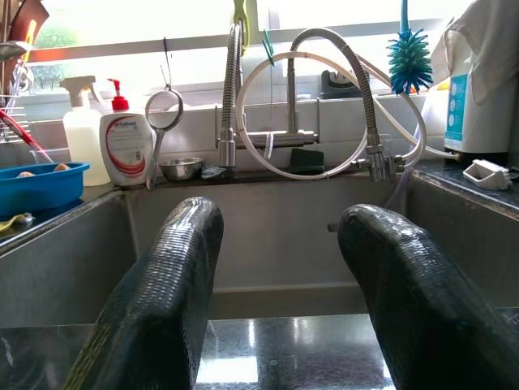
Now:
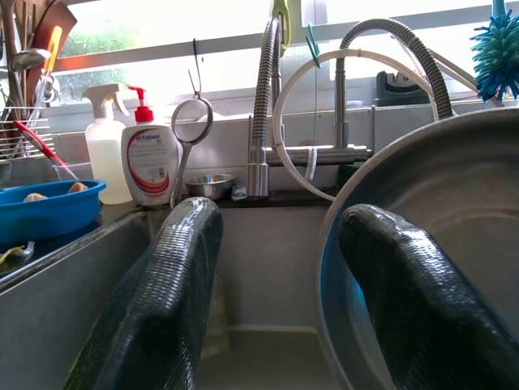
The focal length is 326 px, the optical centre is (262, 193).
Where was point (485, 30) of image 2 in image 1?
[395, 42]
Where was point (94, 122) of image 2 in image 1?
[71, 110]
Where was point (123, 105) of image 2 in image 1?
[100, 95]
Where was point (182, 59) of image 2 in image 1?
[153, 55]
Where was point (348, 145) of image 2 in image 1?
[298, 131]
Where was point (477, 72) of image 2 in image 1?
[390, 73]
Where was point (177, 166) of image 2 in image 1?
[151, 150]
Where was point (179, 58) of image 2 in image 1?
[150, 53]
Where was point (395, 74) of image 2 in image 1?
[336, 73]
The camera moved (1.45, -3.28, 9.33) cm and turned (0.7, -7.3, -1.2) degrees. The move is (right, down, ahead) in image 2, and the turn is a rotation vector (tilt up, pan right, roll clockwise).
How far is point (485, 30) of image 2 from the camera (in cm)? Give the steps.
In image 1: (395, 42)
Lens distortion: small
Corrected for the turn = (395, 42) rotated by (-0.7, 7.3, 1.2) degrees = (449, 41)
Disparity in x = 449 - 485 = -36 px
Pixels from centre = 449 - 262 = 187 px
Depth = (focal length * move right - pixels from centre * move ahead) / disparity = (326 * 1.45 - 187 * 9.33) / (-36) = (472.7 - 1744.71) / (-36) = -1272.01 / (-36) = 35.3 cm
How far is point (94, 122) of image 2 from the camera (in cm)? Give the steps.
In image 1: (71, 110)
Lens distortion: small
Corrected for the turn = (71, 110) rotated by (-0.7, 7.3, 1.2) degrees = (125, 116)
Disparity in x = 125 - 94 = 31 px
Pixels from centre = 125 - 262 = -137 px
Depth = (focal length * move right - pixels from centre * move ahead) / disparity = (326 * 1.45 - (-137) * 9.33) / 31 = (472.7 - (-1278.21)) / 31 = 1750.91 / 31 = 56.5 cm
